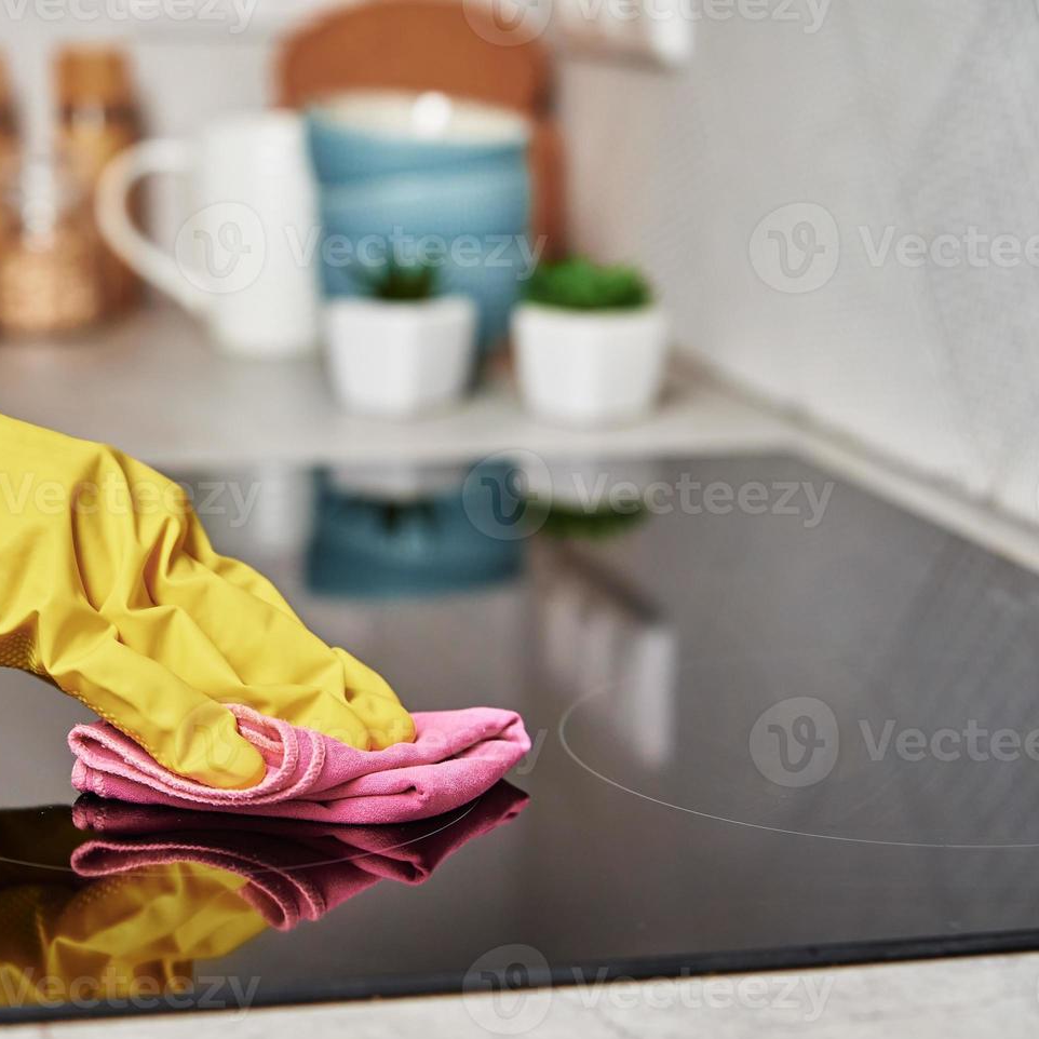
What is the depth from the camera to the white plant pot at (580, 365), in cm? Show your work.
Opposite edges: (513, 365), (668, 365)
True size parallel to the image plane ≈ 7.7 cm
Size in the image = 668 - 513 = 155 px
Focal length ≈ 3700 px
Distance = focal length · true size / size in the image = 3700 · 7.7 / 155 = 183.8 cm
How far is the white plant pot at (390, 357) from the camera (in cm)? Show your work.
Opposite edges: (325, 356), (475, 356)
True size parallel to the image plane ≈ 7.6 cm
Size in the image = 475 - 325 = 150 px
Distance = focal length · true size / size in the image = 3700 · 7.6 / 150 = 187.5 cm
